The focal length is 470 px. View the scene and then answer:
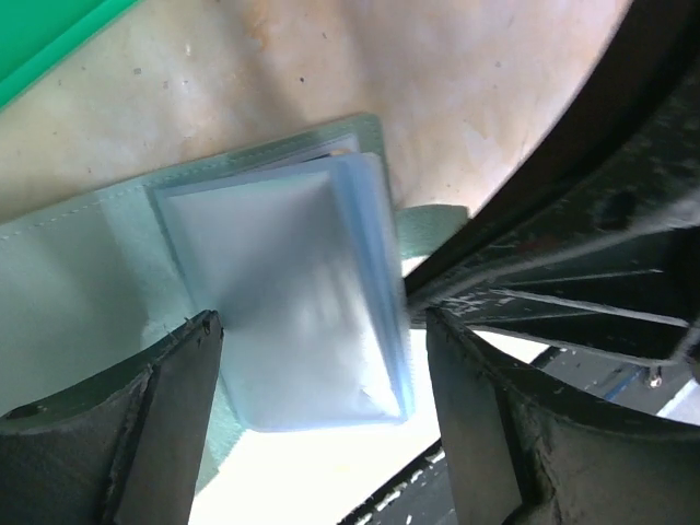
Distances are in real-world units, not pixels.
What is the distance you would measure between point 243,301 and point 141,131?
59mm

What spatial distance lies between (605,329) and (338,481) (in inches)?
5.42

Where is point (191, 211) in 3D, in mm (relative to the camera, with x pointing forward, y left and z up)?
(136, 46, 15)

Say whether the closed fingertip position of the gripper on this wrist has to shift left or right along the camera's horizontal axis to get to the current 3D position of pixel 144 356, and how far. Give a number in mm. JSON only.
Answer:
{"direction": "left", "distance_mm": 37}

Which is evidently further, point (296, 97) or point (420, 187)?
point (420, 187)

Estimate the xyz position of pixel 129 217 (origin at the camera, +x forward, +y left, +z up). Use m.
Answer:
(0.142, 0.068, 0.014)

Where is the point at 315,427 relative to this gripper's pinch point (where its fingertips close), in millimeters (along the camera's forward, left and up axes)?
(13, 3, -37)

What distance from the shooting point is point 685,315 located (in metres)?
0.12

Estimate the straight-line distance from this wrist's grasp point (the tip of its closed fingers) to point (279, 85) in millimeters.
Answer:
79

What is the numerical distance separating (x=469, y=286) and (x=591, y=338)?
0.139 feet

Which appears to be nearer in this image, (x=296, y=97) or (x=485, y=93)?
(x=296, y=97)

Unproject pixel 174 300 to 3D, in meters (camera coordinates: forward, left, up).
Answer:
(0.156, 0.059, -0.013)

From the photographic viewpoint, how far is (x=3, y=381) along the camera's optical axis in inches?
5.32

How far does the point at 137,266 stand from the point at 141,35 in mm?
69

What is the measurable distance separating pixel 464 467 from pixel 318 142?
0.11 meters

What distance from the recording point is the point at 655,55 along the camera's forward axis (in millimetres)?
95

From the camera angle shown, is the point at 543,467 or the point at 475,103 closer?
the point at 543,467

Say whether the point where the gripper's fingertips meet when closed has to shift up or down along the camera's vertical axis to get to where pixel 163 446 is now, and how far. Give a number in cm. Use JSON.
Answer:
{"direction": "down", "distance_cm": 1.8}

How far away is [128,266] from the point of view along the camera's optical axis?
14.6 cm

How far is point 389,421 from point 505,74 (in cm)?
14.9

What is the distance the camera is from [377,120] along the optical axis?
0.581 feet

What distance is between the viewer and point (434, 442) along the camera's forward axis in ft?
0.81

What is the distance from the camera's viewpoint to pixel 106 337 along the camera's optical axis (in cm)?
14.8

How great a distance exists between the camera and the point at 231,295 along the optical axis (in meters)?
0.14

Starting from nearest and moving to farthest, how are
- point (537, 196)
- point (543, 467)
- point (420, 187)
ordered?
1. point (543, 467)
2. point (537, 196)
3. point (420, 187)

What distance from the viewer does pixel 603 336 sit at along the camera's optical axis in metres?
0.14

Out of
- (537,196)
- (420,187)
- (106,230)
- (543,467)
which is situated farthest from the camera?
(420,187)
